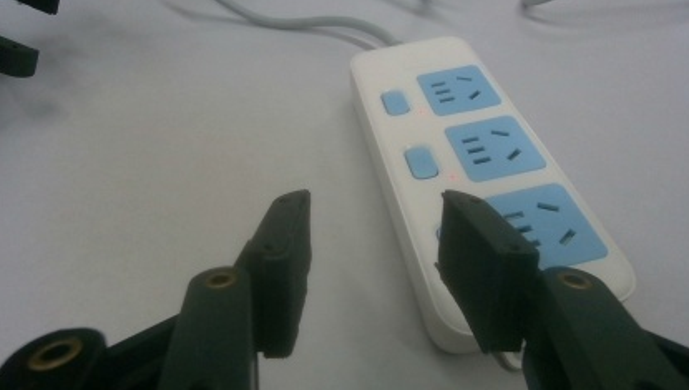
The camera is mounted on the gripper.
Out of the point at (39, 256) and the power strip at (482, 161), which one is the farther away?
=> the point at (39, 256)
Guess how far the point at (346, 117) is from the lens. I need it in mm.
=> roughly 222 mm
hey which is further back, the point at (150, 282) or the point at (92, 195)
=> the point at (92, 195)
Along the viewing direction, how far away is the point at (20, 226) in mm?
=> roughly 193 mm
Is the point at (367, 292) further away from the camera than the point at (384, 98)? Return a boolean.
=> false
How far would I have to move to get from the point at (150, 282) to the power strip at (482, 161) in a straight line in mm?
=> roughly 160 mm
